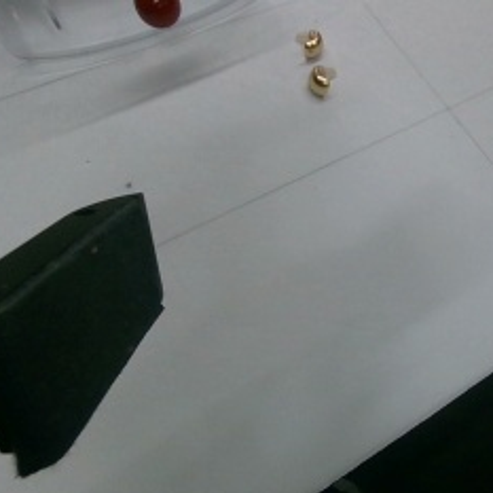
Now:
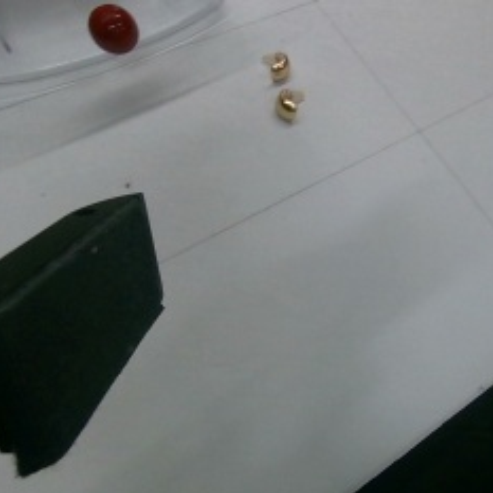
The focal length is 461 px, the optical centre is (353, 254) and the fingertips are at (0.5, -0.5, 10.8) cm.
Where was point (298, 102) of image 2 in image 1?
[330, 79]
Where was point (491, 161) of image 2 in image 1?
out of view
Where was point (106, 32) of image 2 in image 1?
[151, 7]
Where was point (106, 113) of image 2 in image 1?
[148, 86]
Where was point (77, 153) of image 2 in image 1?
[120, 123]
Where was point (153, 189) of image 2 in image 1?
[189, 158]
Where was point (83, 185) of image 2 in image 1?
[125, 153]
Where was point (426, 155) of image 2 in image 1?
[454, 132]
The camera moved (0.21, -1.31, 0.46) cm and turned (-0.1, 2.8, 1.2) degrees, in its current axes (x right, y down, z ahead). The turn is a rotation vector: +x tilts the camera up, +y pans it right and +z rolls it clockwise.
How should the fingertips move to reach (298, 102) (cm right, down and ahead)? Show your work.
Same point in image 1: (330, 79)
Lens distortion: small
With the camera's turn undone = (330, 79) rotated by (0.1, -2.8, -1.2) degrees = (304, 78)
Parallax in y = 78 - 102 = -24 px
Pixels from centre = 78 - 254 = -176 px
Depth = (focal length · move down - pixels from centre · move ahead) / parallax = (461 · (-1.31) - (-176) · 0.46) / (-24) = (-603.91 - (-80.96)) / (-24) = -522.95 / (-24) = 21.8 cm
Right of the camera = (x - centre x) · depth / focal length = (298 - 353) · 21.8 / 461 = -2.6 cm
Down from the camera = (y - centre y) · depth / focal length = (102 - 254) · 21.8 / 461 = -7.2 cm
Offset = (right, down, depth) - fingertips = (-2.6, -7.2, 21.8) - (0.5, -0.5, 10.8) = (-3.1, -6.7, 11.0) cm
Between the fingers? no
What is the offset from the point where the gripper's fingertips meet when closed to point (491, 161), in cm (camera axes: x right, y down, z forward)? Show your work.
Same point in image 1: out of view, so can't triangulate
Estimated depth ≈ 21.6 cm
Right of the camera = (x - centre x) · depth / focal length = (491 - 353) · 21.6 / 461 = 6.5 cm
Down from the camera = (y - centre y) · depth / focal length = (161 - 254) · 21.6 / 461 = -4.4 cm
Offset = (right, down, depth) - fingertips = (6.5, -4.4, 21.6) - (0.5, -0.5, 10.8) = (6.0, -3.9, 10.8) cm
Between the fingers? no
